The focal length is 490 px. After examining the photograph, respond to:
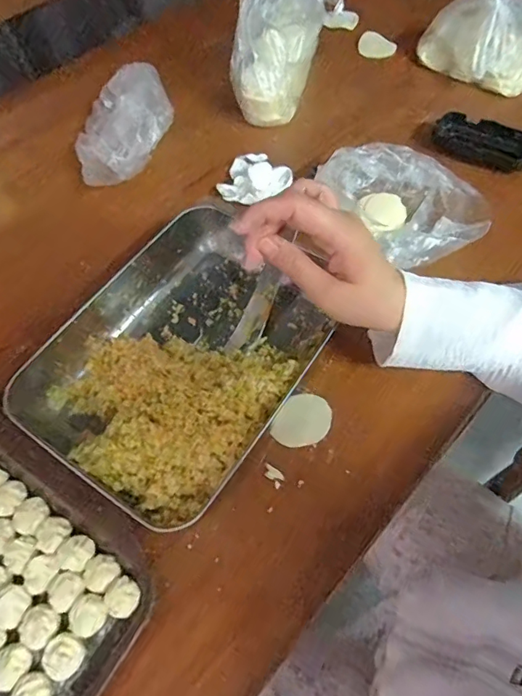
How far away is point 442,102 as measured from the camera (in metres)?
0.650

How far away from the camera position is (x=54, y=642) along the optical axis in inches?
13.44

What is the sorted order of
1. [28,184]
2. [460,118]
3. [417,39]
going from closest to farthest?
[460,118] → [417,39] → [28,184]

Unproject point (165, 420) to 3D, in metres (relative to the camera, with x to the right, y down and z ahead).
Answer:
(-0.067, 0.050, 0.369)

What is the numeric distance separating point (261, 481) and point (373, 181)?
0.338 metres

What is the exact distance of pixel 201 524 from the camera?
0.374 meters

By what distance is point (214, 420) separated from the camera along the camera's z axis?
0.369 m

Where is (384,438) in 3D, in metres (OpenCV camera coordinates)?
(0.102, 0.071, 0.397)

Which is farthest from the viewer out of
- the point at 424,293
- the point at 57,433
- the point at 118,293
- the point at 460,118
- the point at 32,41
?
the point at 32,41

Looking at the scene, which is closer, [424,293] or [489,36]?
[424,293]

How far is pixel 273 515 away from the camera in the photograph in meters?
0.381

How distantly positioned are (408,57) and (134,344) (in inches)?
22.07

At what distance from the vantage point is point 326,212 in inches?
12.24

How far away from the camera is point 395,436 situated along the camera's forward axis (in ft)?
1.298

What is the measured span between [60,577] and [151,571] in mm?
62

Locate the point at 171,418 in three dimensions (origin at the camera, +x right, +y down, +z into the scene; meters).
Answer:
(-0.062, 0.050, 0.370)

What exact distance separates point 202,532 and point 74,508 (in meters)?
0.092

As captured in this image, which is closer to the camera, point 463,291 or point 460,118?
point 463,291

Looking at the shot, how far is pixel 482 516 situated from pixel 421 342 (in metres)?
0.339

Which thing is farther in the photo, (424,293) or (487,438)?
(487,438)

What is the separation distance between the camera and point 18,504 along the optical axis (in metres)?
0.392

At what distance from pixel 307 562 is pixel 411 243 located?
28.2cm

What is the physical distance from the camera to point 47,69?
0.818 m
